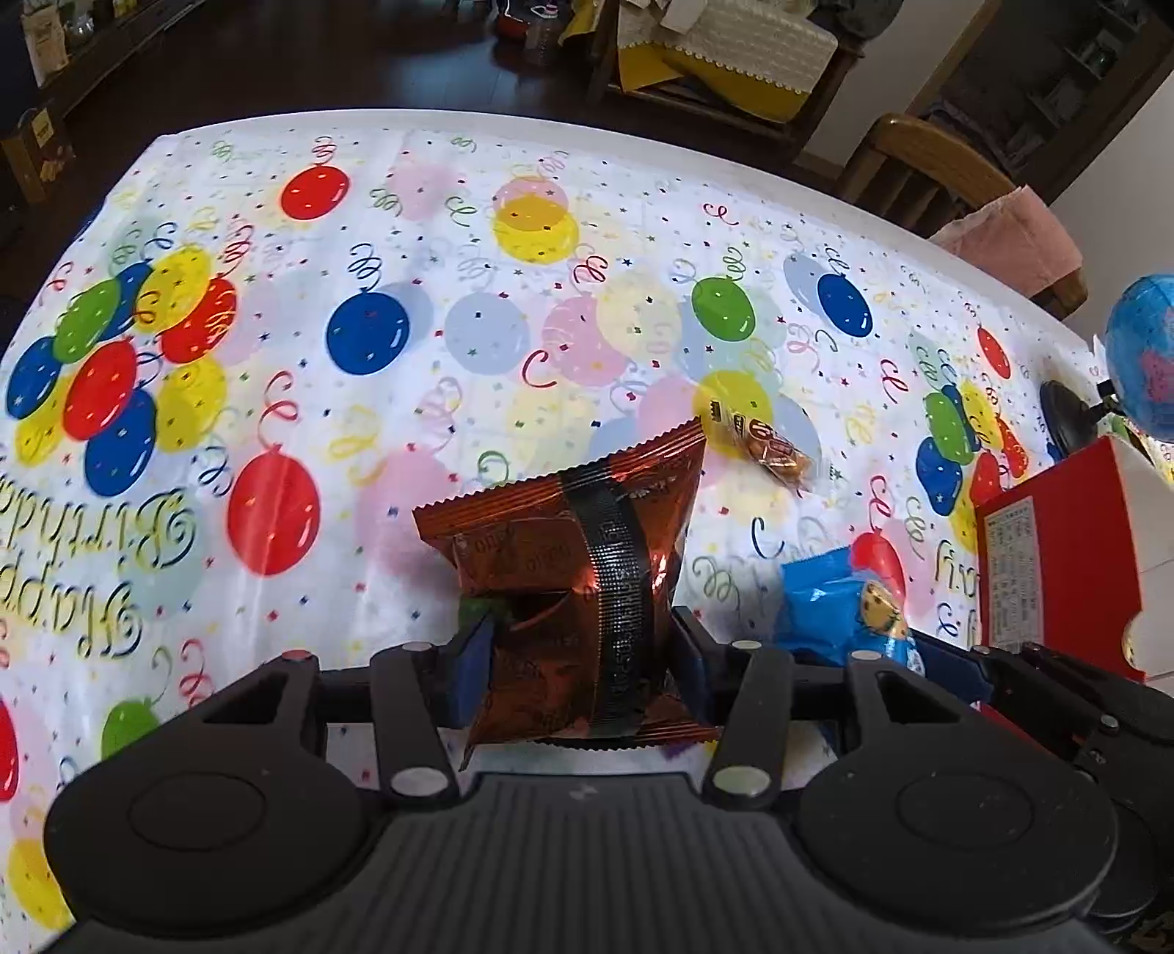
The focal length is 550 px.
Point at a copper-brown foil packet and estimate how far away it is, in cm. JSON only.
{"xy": [580, 548], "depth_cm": 12.8}
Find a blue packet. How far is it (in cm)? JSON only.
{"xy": [837, 610], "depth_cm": 16.1}
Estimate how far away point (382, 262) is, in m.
0.231
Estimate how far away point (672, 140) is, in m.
1.489
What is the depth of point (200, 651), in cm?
15.4
